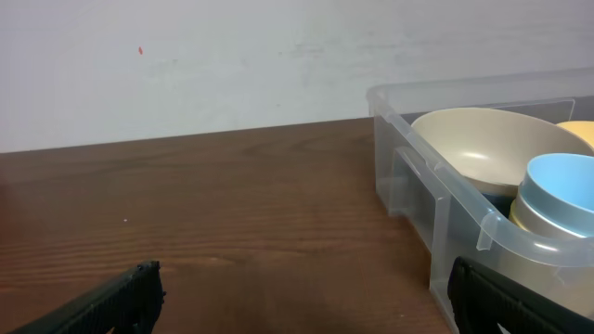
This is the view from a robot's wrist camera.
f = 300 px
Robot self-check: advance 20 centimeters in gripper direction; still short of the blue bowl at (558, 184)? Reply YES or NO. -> NO.
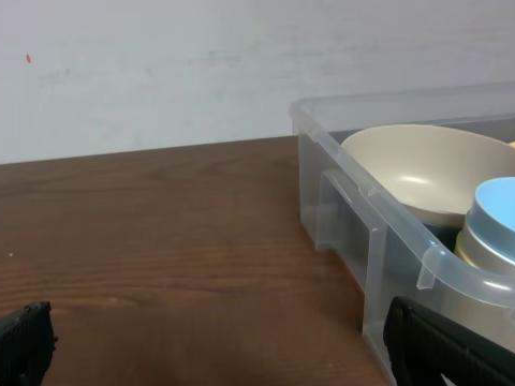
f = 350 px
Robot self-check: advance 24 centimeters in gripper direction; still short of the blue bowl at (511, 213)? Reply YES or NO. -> NO.
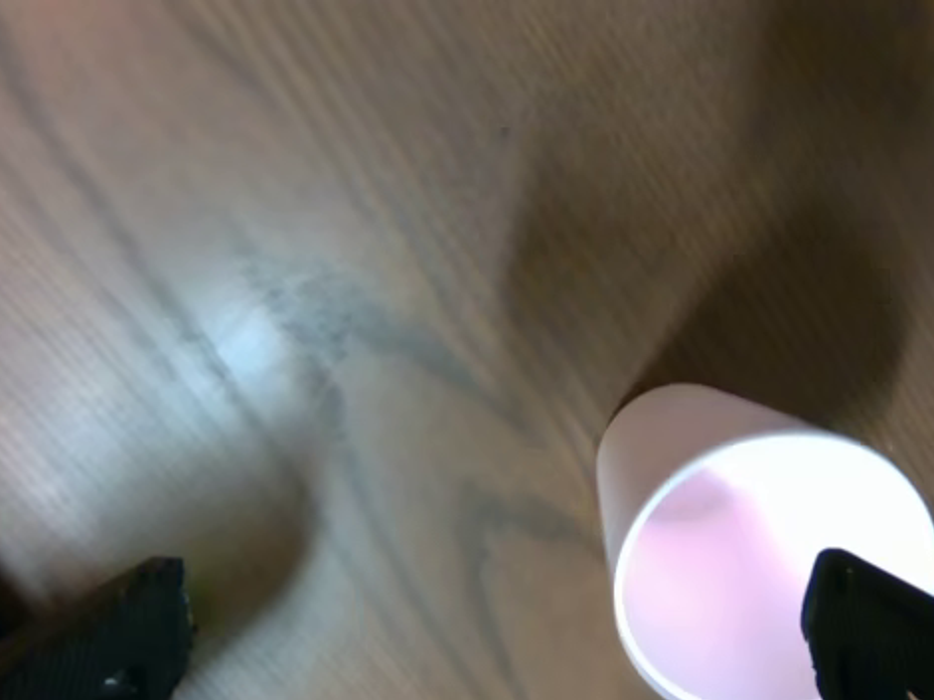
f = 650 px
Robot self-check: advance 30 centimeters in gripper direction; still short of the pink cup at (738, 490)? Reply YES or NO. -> NO.
